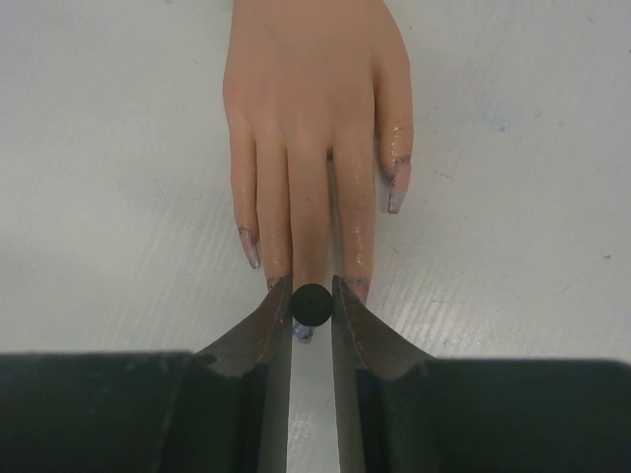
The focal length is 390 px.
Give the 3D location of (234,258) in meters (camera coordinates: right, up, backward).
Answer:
(-0.041, -0.008, -0.190)

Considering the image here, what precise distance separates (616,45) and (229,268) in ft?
0.715

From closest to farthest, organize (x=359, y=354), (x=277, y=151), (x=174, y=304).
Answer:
1. (x=359, y=354)
2. (x=277, y=151)
3. (x=174, y=304)

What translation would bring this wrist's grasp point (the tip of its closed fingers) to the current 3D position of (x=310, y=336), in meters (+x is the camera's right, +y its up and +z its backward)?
(-0.002, -0.027, -0.032)

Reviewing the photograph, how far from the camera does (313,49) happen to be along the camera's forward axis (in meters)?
0.161

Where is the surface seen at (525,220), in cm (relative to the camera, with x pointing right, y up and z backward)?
(10.0, 1.0, -18.2)

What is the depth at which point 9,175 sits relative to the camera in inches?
7.95

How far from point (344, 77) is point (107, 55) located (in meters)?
0.134

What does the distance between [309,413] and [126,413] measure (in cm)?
16.5

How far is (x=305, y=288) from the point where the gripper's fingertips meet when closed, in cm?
1.9

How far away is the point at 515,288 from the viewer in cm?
18.0

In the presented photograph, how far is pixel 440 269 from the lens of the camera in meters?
0.183

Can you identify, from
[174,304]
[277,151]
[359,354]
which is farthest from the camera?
[174,304]

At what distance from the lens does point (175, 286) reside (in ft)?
0.625

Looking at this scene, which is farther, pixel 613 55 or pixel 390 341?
pixel 613 55

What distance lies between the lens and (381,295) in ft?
0.602

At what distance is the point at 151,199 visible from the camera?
19.5 centimetres

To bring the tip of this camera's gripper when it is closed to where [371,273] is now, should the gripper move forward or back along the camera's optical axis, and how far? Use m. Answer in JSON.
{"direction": "forward", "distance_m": 0.021}

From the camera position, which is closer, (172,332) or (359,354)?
(359,354)

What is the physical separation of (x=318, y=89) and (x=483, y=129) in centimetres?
8.5

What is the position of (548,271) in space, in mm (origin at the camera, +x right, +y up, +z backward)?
(109, -14, -179)

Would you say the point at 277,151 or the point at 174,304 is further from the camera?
the point at 174,304

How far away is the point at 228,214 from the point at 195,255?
0.026 metres

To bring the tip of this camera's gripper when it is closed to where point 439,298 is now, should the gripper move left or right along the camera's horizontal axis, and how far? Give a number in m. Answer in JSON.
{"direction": "right", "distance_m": 0.059}

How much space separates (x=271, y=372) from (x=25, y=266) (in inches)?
7.62

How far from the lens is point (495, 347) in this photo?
0.178 m

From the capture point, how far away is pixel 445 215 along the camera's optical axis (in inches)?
7.27
